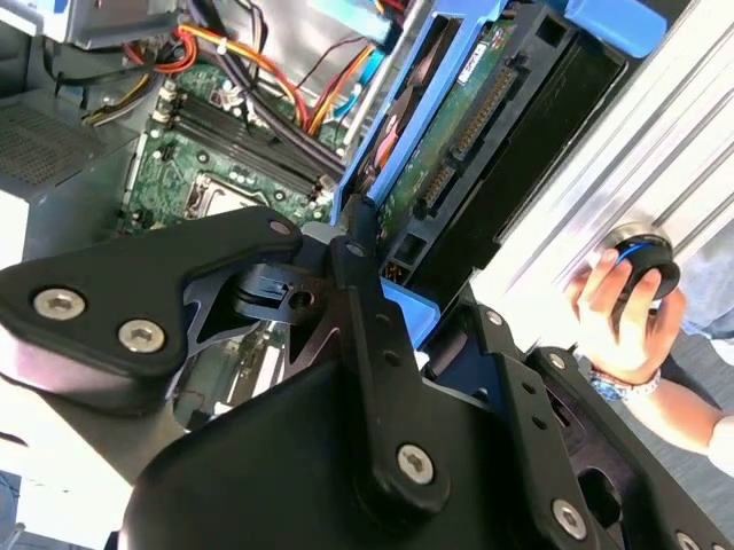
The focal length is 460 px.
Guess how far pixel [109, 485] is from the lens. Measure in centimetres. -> Estimated at 6.0 centimetres.
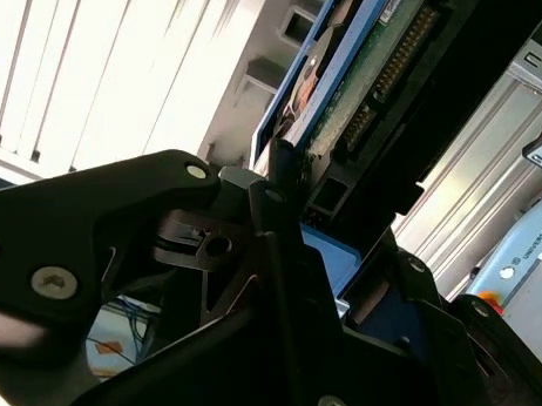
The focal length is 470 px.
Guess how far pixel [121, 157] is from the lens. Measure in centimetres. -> Estimated at 50.3 centimetres.
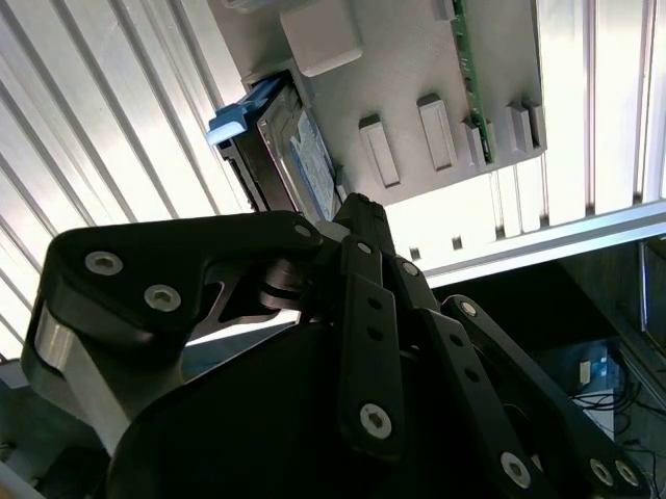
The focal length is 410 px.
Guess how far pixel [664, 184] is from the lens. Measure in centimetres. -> Estimated at 34.8 centimetres.
